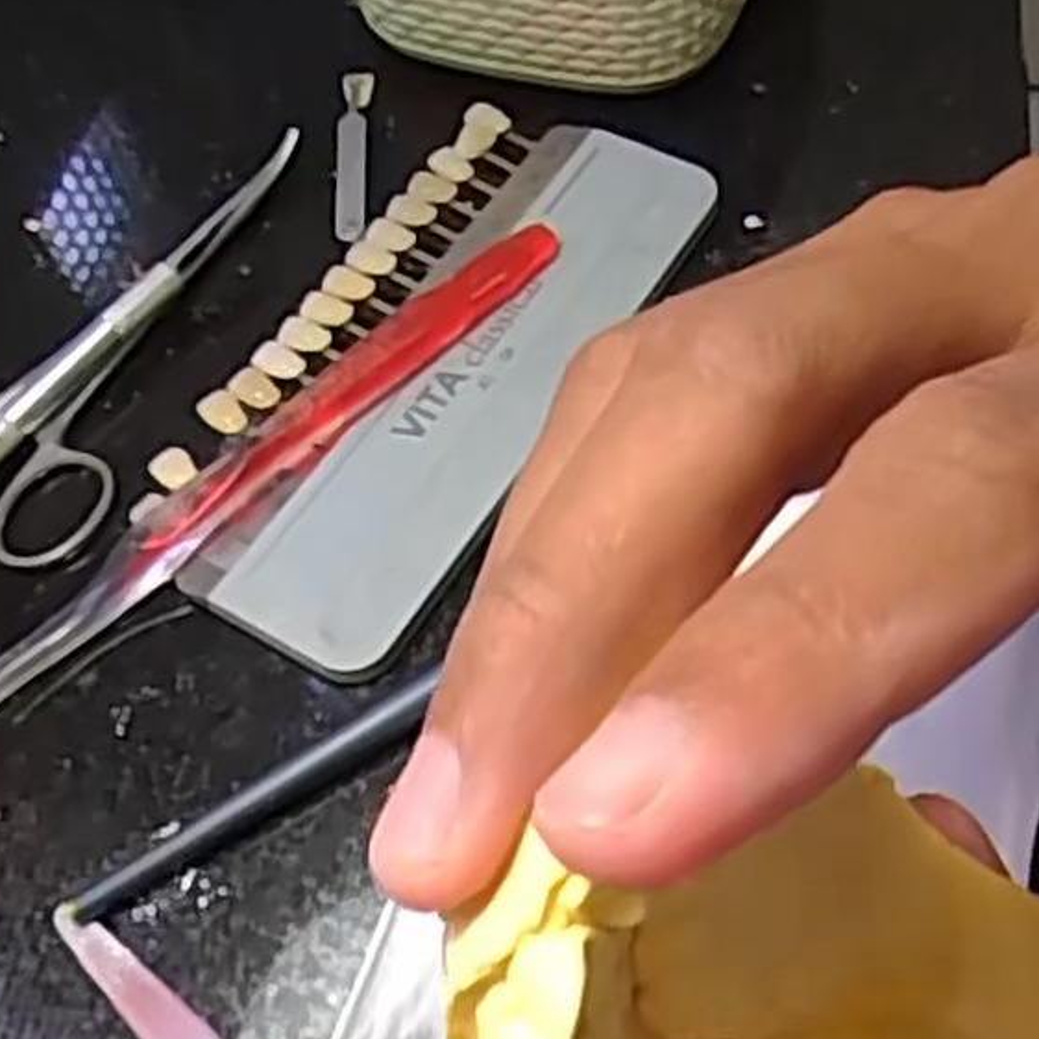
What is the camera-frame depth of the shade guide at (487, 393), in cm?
29.3
